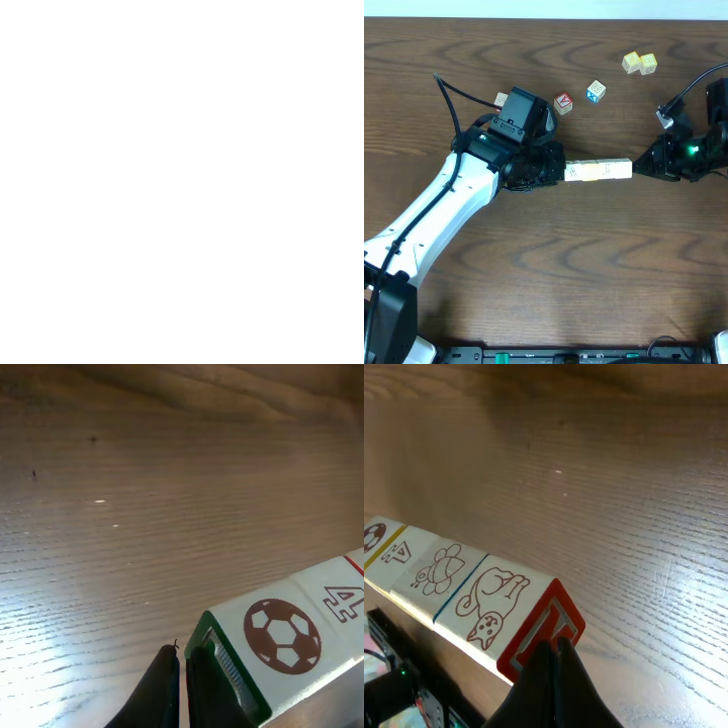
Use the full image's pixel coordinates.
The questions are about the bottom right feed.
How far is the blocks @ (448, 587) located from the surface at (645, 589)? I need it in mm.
Approximately 142 millimetres.

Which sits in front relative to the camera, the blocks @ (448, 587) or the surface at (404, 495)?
The blocks @ (448, 587) is nearer the lens.

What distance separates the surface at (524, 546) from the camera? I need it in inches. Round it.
Roughly 11 inches.

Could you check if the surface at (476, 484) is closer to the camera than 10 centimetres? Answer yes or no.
no

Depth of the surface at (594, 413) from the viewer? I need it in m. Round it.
The camera is 0.21 metres from the surface at (594, 413).

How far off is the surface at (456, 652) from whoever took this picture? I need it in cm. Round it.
The depth is 43 centimetres.

